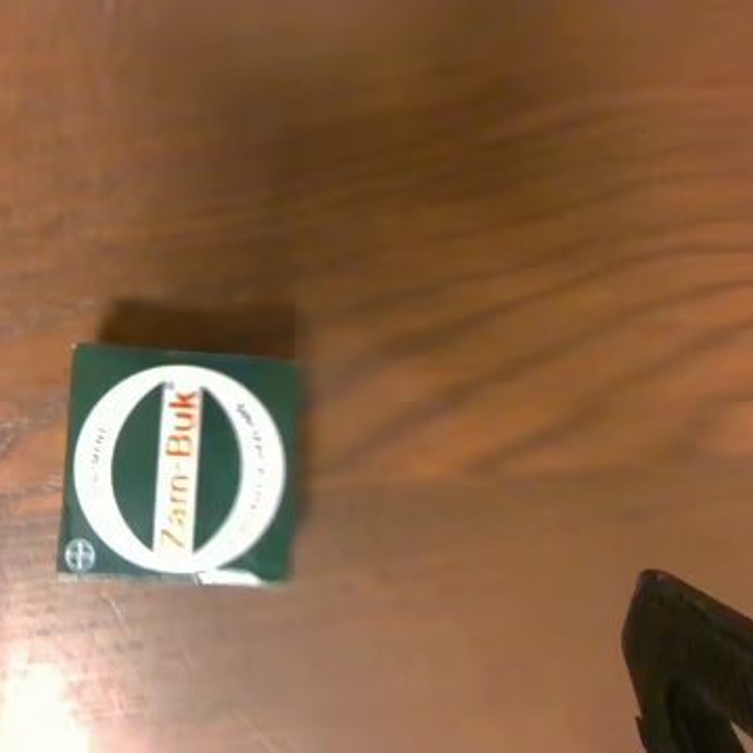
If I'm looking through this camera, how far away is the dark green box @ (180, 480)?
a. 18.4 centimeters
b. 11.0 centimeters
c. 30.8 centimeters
a

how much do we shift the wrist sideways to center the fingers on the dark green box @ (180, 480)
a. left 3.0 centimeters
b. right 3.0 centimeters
a

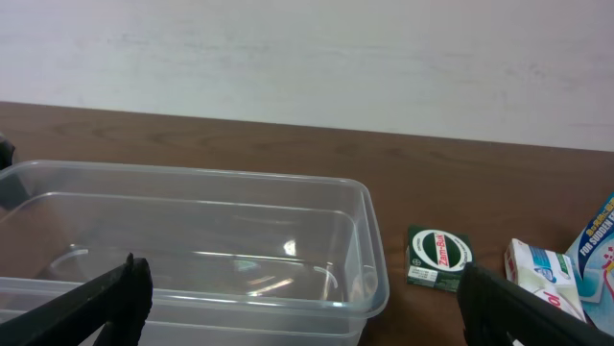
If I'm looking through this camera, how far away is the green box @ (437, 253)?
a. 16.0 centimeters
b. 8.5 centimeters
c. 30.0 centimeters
c

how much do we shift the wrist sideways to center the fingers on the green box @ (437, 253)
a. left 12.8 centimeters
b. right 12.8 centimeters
b

